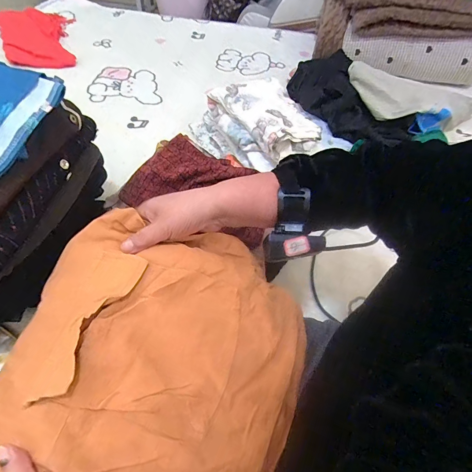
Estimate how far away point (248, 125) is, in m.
0.60
